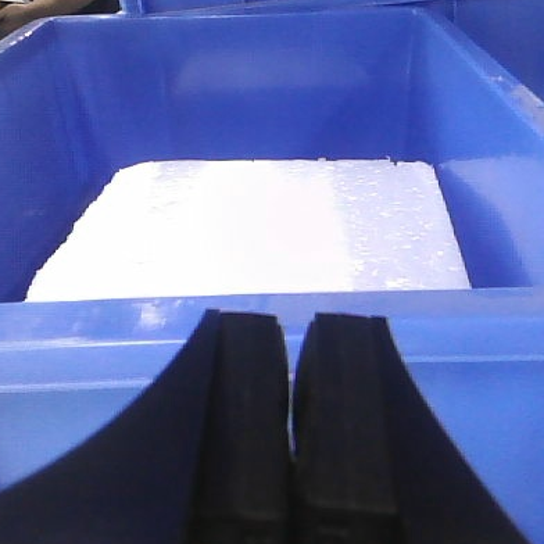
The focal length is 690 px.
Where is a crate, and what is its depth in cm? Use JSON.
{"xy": [536, 364], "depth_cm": 21.2}
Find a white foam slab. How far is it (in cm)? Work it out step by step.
Pixel: (172, 226)
Opposite edges: (72, 232), (450, 220)
Size in pixels = √((450 - 72)² + (232 - 220)²) = 378 px
Physical size ≈ 24.3 cm
Depth = focal length · physical size / size in pixels = 690 · 24.3 / 378 = 44.4 cm
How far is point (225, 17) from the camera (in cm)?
61.7
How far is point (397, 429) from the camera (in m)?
0.092
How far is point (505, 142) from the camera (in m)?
0.370
